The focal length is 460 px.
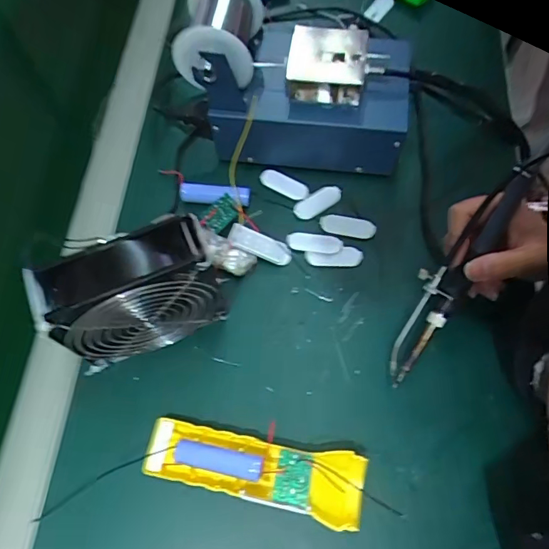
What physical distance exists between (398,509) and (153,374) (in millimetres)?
223

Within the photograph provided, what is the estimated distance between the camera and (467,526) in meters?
0.341

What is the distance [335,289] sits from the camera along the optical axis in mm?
419

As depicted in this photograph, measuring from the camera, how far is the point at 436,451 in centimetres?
36.0

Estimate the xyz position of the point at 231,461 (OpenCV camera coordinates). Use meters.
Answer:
(-0.032, 0.139, 0.339)

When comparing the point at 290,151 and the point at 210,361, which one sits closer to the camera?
the point at 210,361

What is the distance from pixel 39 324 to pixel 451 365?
0.308 metres

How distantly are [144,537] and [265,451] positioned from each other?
0.375 ft

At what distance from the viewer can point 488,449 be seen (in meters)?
0.360

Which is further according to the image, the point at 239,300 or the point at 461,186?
the point at 461,186

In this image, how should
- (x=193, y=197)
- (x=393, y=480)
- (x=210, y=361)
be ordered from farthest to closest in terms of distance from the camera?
1. (x=193, y=197)
2. (x=210, y=361)
3. (x=393, y=480)

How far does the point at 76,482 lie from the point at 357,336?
0.260 m

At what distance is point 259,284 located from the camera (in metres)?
0.419

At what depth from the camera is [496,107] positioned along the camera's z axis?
0.478 m

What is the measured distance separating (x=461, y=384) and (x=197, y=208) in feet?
0.939

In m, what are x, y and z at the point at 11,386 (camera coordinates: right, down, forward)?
(-0.388, 0.166, 0.679)

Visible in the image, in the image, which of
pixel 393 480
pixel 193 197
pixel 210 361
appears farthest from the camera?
pixel 193 197

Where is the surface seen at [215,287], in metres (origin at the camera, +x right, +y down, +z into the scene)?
(-0.044, 0.010, 0.344)

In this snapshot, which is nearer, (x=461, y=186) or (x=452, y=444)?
(x=452, y=444)

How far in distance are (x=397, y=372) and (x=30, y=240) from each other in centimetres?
46.3

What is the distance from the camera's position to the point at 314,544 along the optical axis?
342 mm

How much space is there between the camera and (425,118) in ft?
1.549

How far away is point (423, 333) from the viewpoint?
355mm
